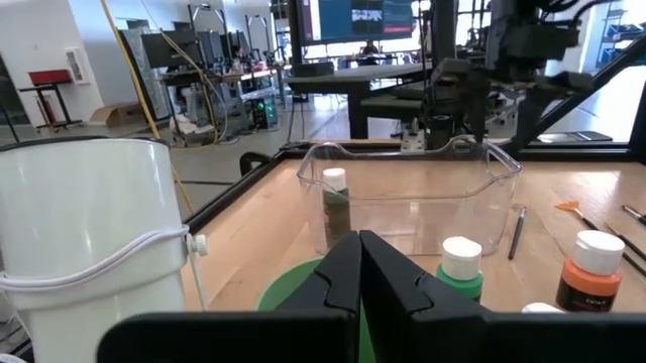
Question: Quick one: the spot at [226, 135] nearer the lens than the spot at [171, 279]?
Answer: no

Question: What is the distance between the camera and the spot at [515, 78], in mm? Digits only.
Answer: 397

Question: Along the viewing direction, how far away is the spot at [178, 240], in mm? Digits only.
Answer: 229

Question: Depth estimate for the spot at [23, 171], please. Answer in mm. Digits only.
Answer: 181

Question: Depth reading at the spot at [196, 103], in mm? Digits only.
Answer: 4250

